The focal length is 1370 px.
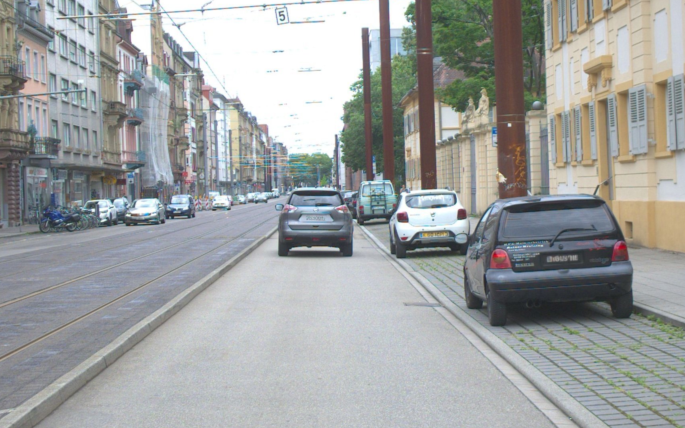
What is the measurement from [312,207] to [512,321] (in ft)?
58.1

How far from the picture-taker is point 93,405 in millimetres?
9722

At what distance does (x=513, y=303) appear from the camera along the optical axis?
14610mm

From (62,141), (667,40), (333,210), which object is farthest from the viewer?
(62,141)

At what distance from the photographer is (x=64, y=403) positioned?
30.8 feet

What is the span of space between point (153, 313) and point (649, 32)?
1466 cm

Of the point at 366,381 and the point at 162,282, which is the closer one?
the point at 366,381

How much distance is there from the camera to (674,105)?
26589 millimetres

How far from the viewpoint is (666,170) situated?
26826 mm

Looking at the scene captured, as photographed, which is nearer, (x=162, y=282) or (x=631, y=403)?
(x=631, y=403)

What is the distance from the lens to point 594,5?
3306cm

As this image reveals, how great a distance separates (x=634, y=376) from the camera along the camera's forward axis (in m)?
10.8

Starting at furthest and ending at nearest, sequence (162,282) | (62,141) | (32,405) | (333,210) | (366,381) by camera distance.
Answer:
(62,141) → (333,210) → (162,282) → (366,381) → (32,405)

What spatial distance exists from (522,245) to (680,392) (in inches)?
193

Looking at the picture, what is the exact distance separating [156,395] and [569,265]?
5.94 meters

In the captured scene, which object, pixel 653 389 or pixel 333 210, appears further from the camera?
pixel 333 210

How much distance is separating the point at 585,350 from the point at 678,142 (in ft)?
48.2

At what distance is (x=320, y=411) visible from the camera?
950cm

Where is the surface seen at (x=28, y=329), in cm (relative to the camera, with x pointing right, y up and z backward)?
(-334, -122, -1453)

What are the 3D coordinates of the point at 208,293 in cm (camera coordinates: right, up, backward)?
(-196, -116, -1997)

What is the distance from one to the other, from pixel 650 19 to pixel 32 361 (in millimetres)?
18367

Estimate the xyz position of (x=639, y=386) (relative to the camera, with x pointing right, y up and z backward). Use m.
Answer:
(2.21, -1.28, -10.24)

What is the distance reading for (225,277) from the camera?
23.3 metres
